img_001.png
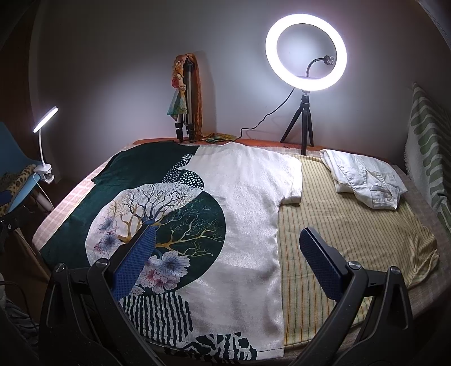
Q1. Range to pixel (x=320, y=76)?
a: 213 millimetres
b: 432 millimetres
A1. b

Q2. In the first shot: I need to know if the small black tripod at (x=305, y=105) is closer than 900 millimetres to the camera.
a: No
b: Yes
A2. b

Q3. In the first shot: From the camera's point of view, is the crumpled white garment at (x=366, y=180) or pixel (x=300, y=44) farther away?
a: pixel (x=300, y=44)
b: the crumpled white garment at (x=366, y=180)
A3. a

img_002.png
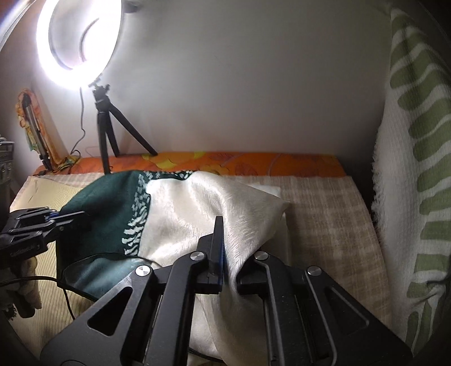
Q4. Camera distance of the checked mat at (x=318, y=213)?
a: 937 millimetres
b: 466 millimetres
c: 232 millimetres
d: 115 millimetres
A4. c

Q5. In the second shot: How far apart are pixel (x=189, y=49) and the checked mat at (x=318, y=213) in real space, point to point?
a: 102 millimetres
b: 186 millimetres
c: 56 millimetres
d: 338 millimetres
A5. d

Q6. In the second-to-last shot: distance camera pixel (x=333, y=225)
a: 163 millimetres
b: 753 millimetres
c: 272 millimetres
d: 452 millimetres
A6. c

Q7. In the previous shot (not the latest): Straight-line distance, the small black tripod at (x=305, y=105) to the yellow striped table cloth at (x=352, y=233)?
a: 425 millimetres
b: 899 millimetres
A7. a

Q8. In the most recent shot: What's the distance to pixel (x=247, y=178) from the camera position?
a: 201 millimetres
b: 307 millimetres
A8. b

